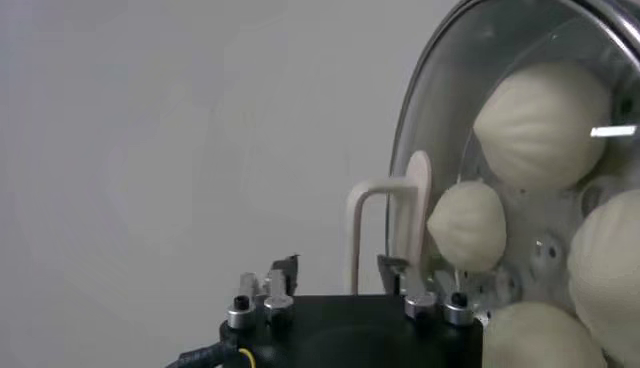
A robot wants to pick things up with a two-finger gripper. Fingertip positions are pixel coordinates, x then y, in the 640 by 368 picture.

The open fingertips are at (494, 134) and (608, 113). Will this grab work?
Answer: Yes

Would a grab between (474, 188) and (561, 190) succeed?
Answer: No

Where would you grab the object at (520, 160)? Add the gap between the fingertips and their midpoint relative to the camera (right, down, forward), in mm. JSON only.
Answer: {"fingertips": [[533, 57], [536, 198]], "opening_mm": 85, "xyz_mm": [130, -37, 197]}

